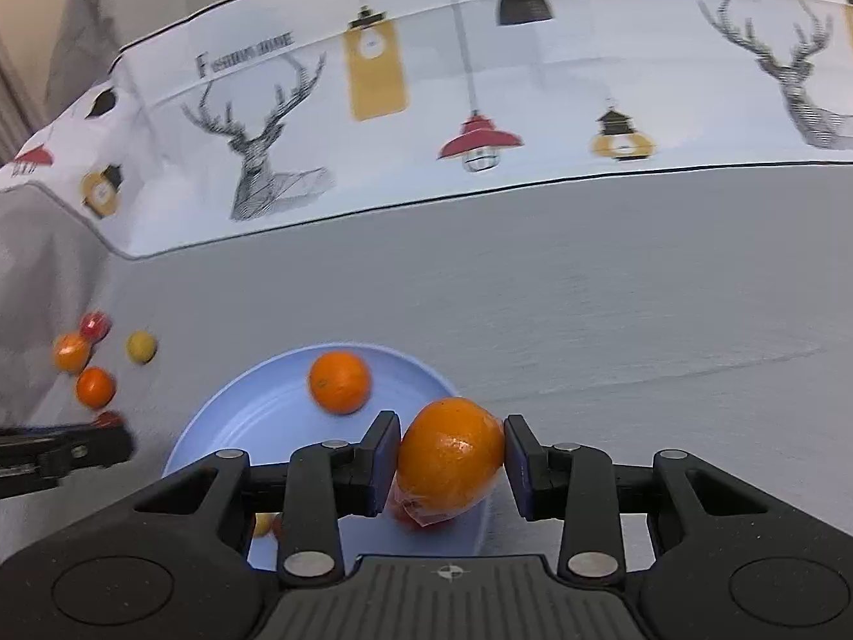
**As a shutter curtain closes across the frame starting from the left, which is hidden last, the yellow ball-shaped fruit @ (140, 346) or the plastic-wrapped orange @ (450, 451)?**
The plastic-wrapped orange

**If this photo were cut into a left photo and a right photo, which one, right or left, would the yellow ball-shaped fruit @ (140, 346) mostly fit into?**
Left

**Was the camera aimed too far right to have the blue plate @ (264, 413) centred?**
Yes

